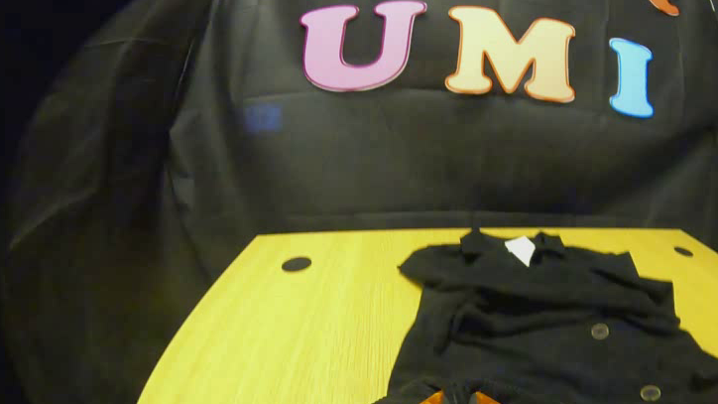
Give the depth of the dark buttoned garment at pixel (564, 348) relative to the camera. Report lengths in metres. 0.22
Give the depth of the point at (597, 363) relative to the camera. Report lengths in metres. 0.18
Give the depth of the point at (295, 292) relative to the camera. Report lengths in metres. 0.41
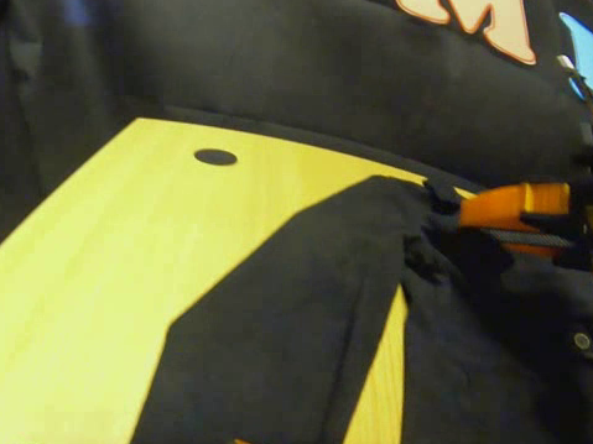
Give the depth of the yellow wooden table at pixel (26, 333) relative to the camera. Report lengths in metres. 0.16
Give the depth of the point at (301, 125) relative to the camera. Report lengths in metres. 0.76
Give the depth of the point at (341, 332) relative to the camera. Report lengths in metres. 0.24
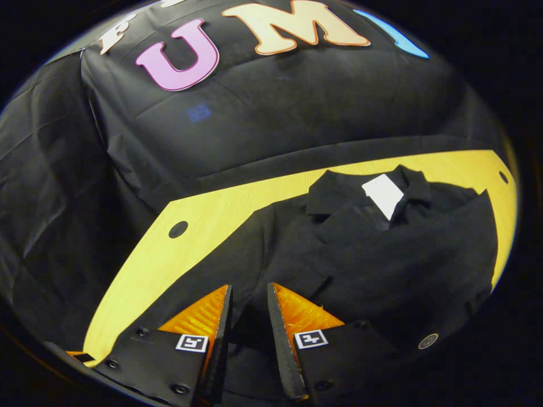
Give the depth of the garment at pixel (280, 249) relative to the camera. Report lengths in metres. 0.22
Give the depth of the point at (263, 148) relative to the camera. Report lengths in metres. 0.54
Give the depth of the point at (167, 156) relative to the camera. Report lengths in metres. 0.58
